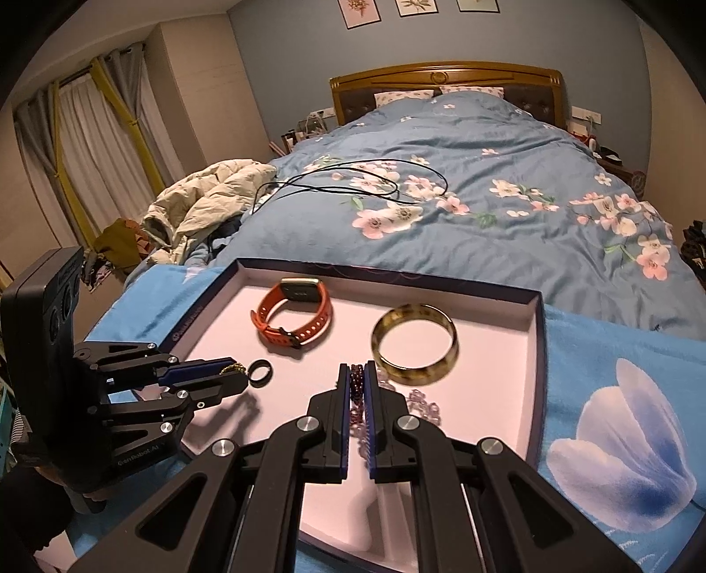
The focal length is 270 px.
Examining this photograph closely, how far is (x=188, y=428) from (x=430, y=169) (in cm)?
80.4

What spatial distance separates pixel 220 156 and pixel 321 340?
2.601 metres

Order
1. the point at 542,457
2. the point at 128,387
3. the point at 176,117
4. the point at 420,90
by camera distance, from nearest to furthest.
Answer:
the point at 542,457 → the point at 128,387 → the point at 420,90 → the point at 176,117

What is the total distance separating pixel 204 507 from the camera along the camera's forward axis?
41 mm

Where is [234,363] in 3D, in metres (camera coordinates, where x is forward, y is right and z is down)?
(0.180, -0.087, 0.042)

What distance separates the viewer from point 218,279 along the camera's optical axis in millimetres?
267

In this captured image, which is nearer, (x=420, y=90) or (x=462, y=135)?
(x=462, y=135)

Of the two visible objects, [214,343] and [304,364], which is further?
[214,343]

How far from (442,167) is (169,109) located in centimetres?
253.9

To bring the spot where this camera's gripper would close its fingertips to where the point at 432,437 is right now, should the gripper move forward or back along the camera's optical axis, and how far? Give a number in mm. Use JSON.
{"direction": "back", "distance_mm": 59}

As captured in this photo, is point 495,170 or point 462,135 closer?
point 495,170

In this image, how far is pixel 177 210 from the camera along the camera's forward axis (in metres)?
0.702

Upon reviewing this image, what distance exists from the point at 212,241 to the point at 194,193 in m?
0.205

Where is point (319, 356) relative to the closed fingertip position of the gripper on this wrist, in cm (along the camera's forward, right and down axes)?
(7.4, -2.8, 0.3)

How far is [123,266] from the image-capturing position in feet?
4.631

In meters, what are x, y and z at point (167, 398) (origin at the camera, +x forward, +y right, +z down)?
(0.124, -0.109, 0.054)

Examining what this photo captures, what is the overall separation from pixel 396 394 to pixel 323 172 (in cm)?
64.7

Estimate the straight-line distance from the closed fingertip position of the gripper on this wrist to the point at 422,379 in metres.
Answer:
0.059

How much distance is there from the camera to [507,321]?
0.589 feet

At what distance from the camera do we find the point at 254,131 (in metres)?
2.252

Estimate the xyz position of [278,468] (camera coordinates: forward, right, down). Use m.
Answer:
(0.059, -0.020, 0.042)

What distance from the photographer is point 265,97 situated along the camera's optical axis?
2059mm

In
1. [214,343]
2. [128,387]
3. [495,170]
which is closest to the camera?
[128,387]

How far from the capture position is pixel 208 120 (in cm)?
176.2

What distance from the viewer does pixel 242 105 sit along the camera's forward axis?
2.002 m

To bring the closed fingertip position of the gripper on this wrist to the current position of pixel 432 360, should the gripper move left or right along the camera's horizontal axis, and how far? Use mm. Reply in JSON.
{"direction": "right", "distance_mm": 52}

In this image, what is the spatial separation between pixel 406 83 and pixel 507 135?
1173 mm
